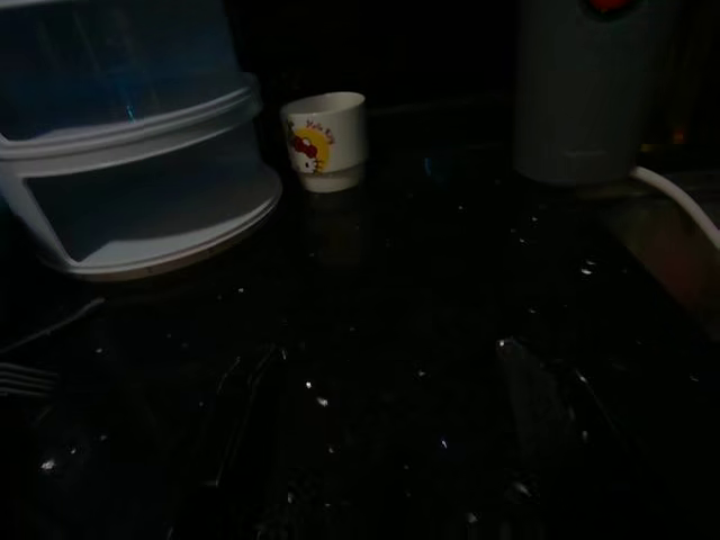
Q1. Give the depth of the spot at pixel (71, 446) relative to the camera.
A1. about 0.240 m

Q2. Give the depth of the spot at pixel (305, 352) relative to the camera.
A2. about 0.277 m

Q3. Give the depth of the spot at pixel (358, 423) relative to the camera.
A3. about 0.229 m

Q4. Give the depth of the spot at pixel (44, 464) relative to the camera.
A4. about 0.233 m

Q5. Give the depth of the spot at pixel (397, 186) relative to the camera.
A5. about 0.468 m

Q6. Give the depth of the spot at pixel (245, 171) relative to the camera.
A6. about 0.493 m

